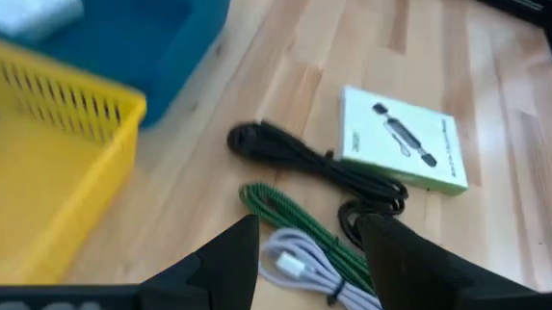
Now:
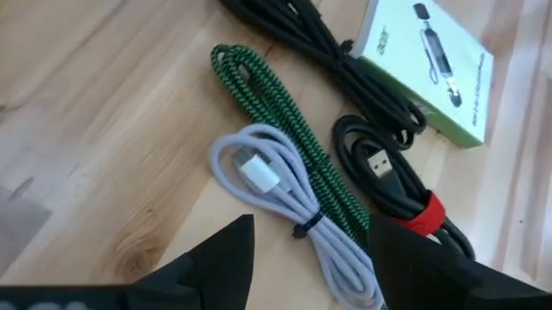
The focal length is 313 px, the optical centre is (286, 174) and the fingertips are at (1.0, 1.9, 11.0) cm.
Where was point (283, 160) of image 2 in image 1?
[305, 250]
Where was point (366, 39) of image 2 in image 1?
[343, 145]
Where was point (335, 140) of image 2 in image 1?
[341, 223]
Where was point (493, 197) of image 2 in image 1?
[501, 229]
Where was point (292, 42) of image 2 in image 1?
[290, 166]
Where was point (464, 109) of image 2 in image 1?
[441, 166]
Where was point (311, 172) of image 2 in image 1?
[328, 252]
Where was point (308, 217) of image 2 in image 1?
[335, 287]
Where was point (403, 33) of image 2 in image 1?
[370, 129]
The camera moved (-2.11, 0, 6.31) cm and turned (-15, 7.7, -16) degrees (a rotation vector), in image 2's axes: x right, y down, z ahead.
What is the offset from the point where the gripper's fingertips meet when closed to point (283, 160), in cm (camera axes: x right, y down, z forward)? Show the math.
Same point in image 1: (305, 250)
Lens distortion: small
With the camera's turn undone = (305, 250) rotated by (15, -7.7, 16) degrees = (253, 164)
Disparity in x = 253 - 283 = -30 px
Pixels from centre = 253 - 286 = -33 px
Depth = (focal length * move right - pixels from centre * move ahead) / disparity = (313 * (-2.11) - (-33) * 6.31) / (-30) = (-660.43 - (-208.23)) / (-30) = -452.2 / (-30) = 15.1 cm
Right of the camera = (x - centre x) * depth / focal length = (283 - 286) * 15.1 / 313 = -0.1 cm
Down from the camera = (y - centre y) * depth / focal length = (160 - 174) * 15.1 / 313 = -0.7 cm
Offset = (right, down, depth) - fingertips = (-0.1, -0.7, 15.1) - (1.0, 1.9, 11.0) = (-1.1, -2.6, 4.1) cm
Would the fingertips close on that exact spot? no
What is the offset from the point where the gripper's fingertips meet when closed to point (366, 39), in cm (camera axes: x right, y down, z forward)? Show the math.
Same point in image 1: (343, 145)
Lens distortion: small
With the camera's turn undone = (343, 145) rotated by (15, -7.7, 16) degrees = (320, 73)
Disparity in x = 320 - 366 = -46 px
Pixels from centre = 320 - 286 = 34 px
Depth = (focal length * move right - pixels from centre * move ahead) / disparity = (313 * (-2.11) - 34 * 6.31) / (-46) = (-660.43 - 214.54) / (-46) = -874.97 / (-46) = 19.0 cm
Right of the camera = (x - centre x) * depth / focal length = (366 - 286) * 19.0 / 313 = 4.9 cm
Down from the camera = (y - centre y) * depth / focal length = (39 - 174) * 19.0 / 313 = -8.2 cm
Offset = (right, down, depth) - fingertips = (4.9, -8.2, 19.0) - (1.0, 1.9, 11.0) = (3.9, -10.1, 8.0) cm
Would the fingertips close on that exact spot? no
